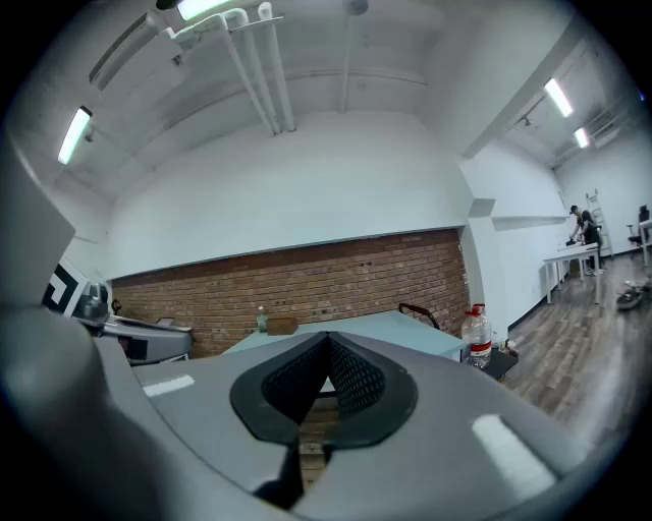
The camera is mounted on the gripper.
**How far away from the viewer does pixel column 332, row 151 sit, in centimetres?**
About 132 cm from the camera.

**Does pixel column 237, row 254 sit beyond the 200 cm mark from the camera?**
no

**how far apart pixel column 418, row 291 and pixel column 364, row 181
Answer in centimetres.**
The distance is about 109 cm.

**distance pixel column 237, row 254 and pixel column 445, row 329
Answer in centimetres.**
About 202 cm apart.

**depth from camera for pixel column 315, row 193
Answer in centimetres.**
Depth: 125 cm.

